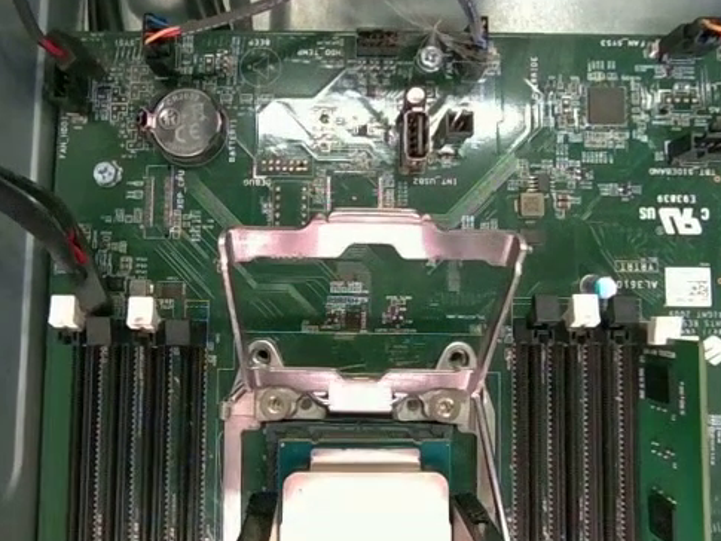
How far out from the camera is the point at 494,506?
0.543ft

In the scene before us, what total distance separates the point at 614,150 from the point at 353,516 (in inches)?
4.96

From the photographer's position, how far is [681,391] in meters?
0.15

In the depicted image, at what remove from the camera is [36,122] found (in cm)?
16.1

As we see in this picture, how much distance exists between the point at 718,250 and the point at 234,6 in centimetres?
16.7

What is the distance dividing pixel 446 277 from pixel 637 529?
0.09 meters

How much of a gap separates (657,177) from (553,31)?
0.190 ft

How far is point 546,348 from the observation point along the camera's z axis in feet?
0.55

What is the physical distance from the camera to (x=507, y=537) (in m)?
0.16

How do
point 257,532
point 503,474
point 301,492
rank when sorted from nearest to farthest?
point 257,532 < point 301,492 < point 503,474

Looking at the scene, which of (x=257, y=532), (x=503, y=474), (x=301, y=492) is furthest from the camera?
(x=503, y=474)

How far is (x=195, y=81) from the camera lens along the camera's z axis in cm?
17.1

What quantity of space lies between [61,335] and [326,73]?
105 millimetres

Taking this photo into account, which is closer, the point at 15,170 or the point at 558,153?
the point at 15,170

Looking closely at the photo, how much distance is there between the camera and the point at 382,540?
146 millimetres

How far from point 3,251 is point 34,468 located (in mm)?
63

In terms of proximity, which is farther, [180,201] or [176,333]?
[180,201]

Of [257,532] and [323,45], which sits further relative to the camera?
[323,45]

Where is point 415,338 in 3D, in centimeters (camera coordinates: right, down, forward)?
(1.5, 1.9, 16.9)

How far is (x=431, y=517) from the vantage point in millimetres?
146

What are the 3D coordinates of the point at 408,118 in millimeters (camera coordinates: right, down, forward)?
(13, -42, 163)

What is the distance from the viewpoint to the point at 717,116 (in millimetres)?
177

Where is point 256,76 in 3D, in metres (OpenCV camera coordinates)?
(-0.031, -0.058, 0.172)
